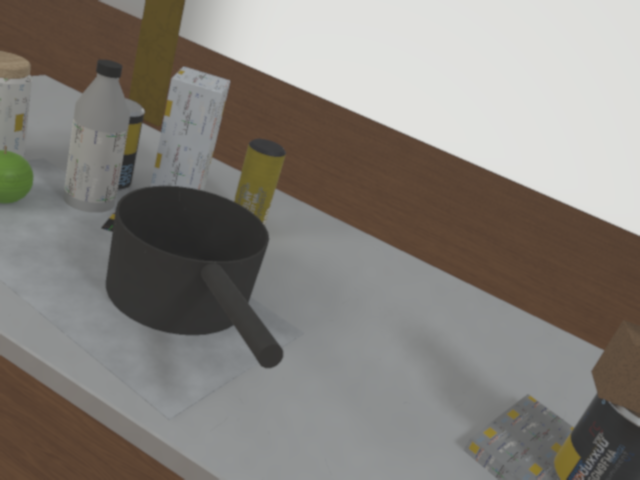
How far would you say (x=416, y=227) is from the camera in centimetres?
351.3

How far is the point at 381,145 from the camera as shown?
185.07 inches

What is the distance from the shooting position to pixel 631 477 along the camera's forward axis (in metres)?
0.580

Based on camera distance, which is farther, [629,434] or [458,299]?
[458,299]

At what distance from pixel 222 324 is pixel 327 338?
0.132 meters

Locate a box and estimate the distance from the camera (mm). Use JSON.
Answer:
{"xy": [189, 129], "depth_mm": 846}

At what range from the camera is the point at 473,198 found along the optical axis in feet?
13.973

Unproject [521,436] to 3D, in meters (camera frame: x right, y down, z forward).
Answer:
(0.214, 0.209, 0.668)

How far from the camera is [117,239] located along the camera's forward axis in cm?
65.6

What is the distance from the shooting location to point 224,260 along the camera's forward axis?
799 millimetres

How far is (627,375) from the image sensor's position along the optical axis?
21.84 inches

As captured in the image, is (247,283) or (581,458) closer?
(581,458)

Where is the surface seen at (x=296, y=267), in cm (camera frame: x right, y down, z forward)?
(-3.3, 3.8, 87.6)

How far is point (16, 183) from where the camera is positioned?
765mm

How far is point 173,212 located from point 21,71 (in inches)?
10.97

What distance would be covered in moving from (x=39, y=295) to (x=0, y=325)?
60 millimetres

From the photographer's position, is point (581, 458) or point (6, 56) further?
point (6, 56)

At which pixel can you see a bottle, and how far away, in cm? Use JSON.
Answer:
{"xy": [97, 142], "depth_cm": 79.0}

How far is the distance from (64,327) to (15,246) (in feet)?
0.507
